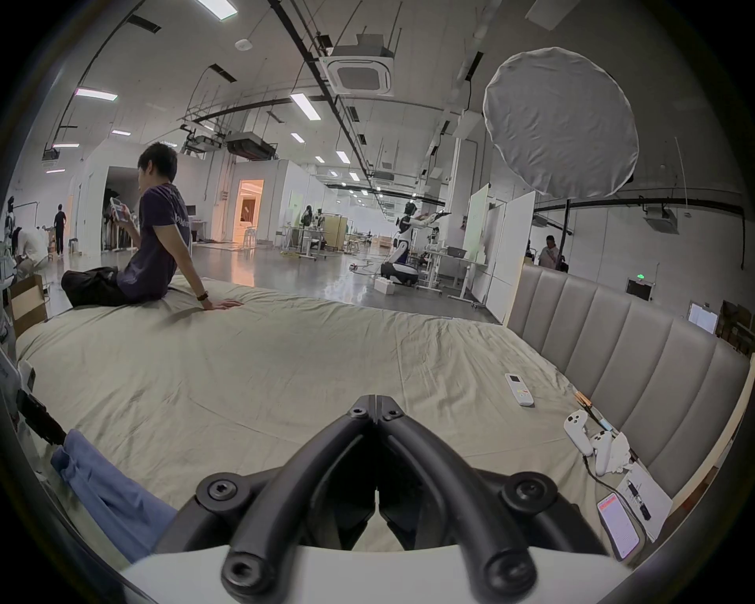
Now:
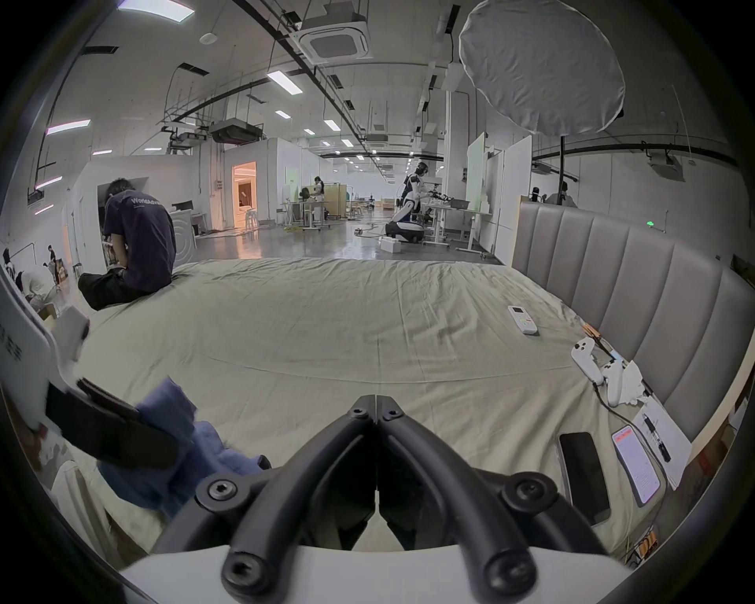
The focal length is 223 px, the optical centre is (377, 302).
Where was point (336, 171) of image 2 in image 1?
[338, 202]
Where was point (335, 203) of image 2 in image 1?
[334, 234]
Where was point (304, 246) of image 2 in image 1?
[297, 274]
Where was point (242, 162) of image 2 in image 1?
[251, 178]
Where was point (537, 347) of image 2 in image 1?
[532, 419]
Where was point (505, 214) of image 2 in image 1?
[502, 268]
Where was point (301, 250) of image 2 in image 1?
[294, 278]
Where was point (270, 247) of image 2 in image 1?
[264, 269]
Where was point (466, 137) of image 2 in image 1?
[469, 185]
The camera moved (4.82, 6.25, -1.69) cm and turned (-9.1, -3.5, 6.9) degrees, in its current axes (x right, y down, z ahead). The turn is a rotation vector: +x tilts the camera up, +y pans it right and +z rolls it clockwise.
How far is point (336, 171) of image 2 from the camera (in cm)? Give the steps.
In image 1: (338, 202)
Lens distortion: too large to triangulate
Depth ≈ 616.9 cm
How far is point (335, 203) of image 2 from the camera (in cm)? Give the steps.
In image 1: (334, 234)
Lens distortion: small
With the camera's turn undone = (334, 234) rotated by (9.1, 3.5, -6.9) degrees = (335, 199)
Disparity in y = 199 - 203 = -4 px, too small to triangulate
Depth ≈ 624.6 cm
